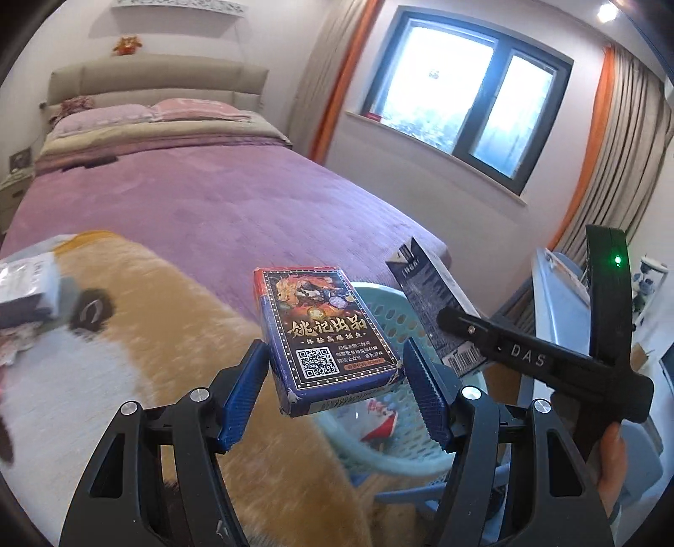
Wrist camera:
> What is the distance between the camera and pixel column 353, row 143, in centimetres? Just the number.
204.9
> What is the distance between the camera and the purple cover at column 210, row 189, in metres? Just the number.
0.819
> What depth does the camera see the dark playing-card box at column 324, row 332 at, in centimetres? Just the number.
11.9
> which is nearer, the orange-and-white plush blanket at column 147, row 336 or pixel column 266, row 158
orange-and-white plush blanket at column 147, row 336
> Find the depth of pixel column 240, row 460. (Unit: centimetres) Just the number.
13.1
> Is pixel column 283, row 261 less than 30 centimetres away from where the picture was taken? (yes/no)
no
